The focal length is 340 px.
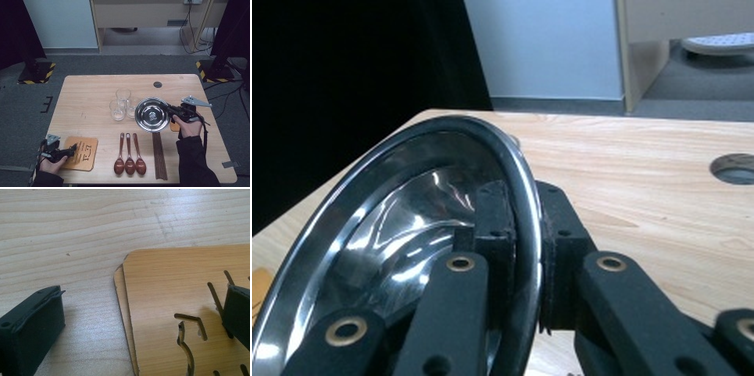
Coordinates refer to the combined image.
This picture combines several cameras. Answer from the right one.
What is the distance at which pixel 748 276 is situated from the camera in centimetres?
24.9

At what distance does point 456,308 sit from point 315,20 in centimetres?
151.6

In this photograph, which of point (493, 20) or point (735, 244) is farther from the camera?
point (493, 20)

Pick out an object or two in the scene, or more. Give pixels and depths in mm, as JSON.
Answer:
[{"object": "bowl", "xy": [392, 236], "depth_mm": 181}]

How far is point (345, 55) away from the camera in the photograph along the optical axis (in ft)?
4.45

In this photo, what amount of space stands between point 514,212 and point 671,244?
24.1 centimetres

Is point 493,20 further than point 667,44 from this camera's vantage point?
No

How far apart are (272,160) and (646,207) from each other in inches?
51.62

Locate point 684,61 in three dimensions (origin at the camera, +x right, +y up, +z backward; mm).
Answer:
(940, 657, -1803)

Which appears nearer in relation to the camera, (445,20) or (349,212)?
(349,212)

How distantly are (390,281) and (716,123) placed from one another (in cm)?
39.7

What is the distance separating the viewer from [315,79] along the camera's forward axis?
1.27 meters

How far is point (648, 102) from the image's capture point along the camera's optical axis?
1.60m

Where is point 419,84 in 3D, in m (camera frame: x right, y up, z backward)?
(-0.407, 0.505, -1.631)

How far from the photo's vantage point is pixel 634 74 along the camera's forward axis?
60.80 inches

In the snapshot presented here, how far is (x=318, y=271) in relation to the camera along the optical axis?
174 mm

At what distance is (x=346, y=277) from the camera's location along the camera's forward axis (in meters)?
0.17

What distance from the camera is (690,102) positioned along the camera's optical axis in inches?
59.09
